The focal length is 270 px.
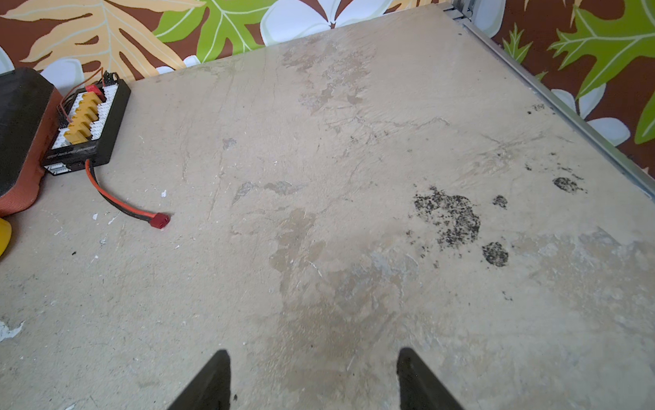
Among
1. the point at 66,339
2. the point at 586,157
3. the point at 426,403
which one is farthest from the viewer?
the point at 586,157

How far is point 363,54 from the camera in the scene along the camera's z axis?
375 mm

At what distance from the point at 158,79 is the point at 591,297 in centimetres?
52.5

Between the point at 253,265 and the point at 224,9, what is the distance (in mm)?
368

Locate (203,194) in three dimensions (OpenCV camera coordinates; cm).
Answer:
(-12.6, -0.9, 26.3)

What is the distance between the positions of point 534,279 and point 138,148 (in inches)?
16.04

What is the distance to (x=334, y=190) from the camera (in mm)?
256

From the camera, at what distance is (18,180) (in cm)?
25.4

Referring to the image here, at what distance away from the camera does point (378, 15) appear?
0.456m

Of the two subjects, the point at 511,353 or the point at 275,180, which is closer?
the point at 511,353

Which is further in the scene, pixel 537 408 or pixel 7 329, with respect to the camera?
pixel 7 329

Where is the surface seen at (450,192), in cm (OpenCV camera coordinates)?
(11.0, -1.0, 24.6)

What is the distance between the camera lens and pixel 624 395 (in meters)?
0.164

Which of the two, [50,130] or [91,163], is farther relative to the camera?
[50,130]

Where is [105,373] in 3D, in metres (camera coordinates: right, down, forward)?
(-0.163, 0.115, 0.182)

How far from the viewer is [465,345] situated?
181mm

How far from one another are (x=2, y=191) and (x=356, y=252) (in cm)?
34.4

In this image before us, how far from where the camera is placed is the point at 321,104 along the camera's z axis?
0.325 metres

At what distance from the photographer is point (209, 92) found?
1.168 ft

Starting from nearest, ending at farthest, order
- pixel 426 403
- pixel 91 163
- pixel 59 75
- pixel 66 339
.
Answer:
pixel 426 403
pixel 66 339
pixel 91 163
pixel 59 75

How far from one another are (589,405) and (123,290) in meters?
0.334

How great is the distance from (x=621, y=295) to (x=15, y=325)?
464mm

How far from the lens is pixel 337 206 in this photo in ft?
0.806
